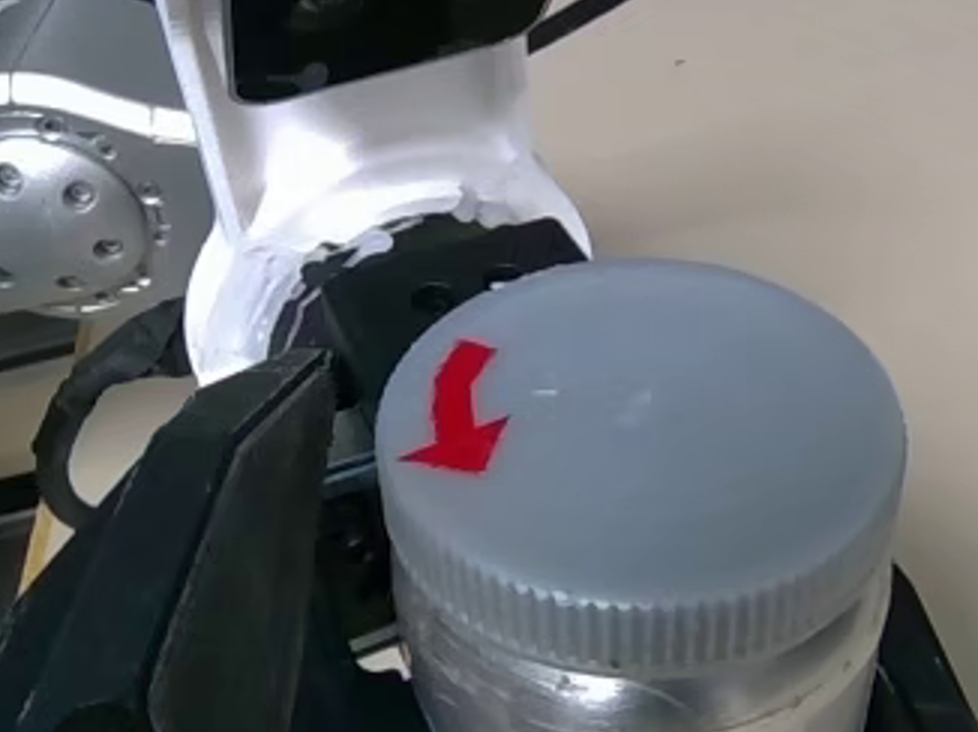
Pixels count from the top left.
distance from camera to the round grey cap near (640, 457)? Report lengths in mm. -> 103 mm
Hey, how wide's the round grey cap near (640, 457)? Report lengths in mm. -> 47 mm
